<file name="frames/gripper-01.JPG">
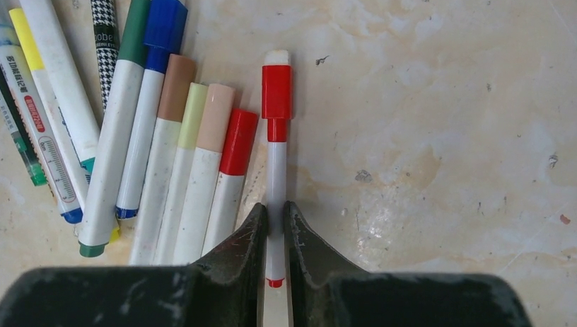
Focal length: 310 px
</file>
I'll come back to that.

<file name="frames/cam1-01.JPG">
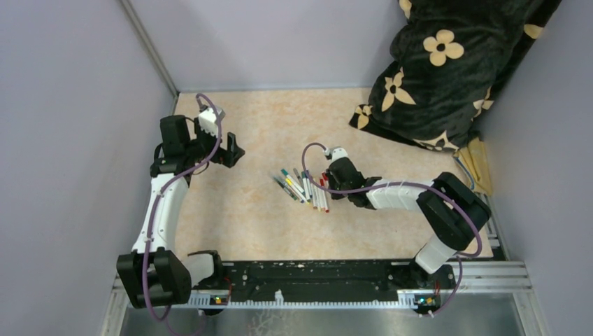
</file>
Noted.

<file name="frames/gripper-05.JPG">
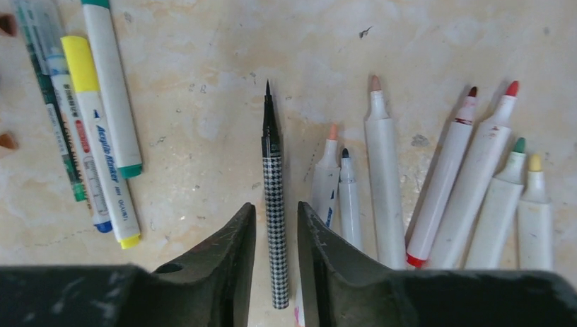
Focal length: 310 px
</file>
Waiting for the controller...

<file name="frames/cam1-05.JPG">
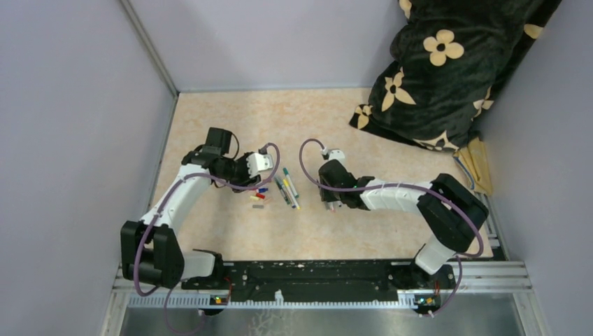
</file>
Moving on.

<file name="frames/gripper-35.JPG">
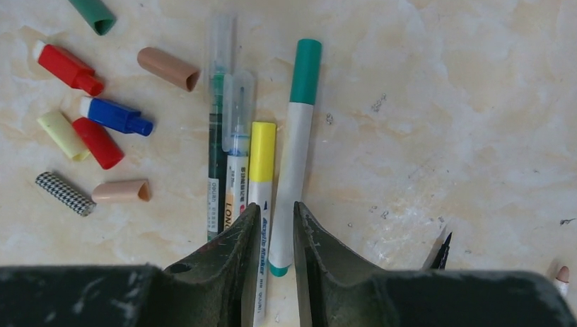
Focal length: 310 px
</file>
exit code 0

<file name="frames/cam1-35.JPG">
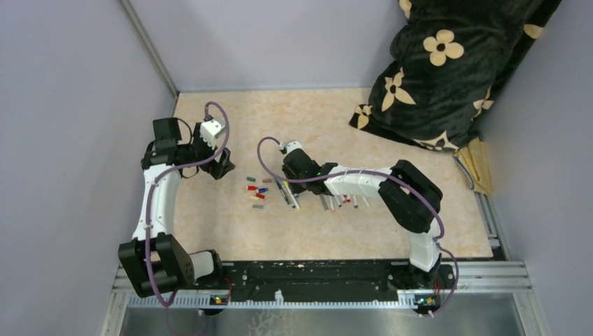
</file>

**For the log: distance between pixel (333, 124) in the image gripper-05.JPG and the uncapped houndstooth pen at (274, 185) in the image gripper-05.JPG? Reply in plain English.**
Just about 4.2 cm.

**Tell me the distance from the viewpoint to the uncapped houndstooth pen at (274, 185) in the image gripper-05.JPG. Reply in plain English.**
About 15.5 cm from the camera.

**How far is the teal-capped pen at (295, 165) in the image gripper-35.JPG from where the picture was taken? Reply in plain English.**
The teal-capped pen at (295, 165) in the image gripper-35.JPG sits about 15.6 cm away.

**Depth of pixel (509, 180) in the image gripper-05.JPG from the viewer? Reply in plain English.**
Around 13.7 cm.

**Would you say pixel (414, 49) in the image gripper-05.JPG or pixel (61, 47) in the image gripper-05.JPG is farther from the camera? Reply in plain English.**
That would be pixel (61, 47) in the image gripper-05.JPG.

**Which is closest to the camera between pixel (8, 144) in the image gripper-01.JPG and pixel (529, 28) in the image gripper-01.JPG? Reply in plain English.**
Pixel (529, 28) in the image gripper-01.JPG is closest.

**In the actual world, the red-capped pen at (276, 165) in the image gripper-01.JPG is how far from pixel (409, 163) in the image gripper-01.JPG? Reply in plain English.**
Straight line: 6.3 cm.

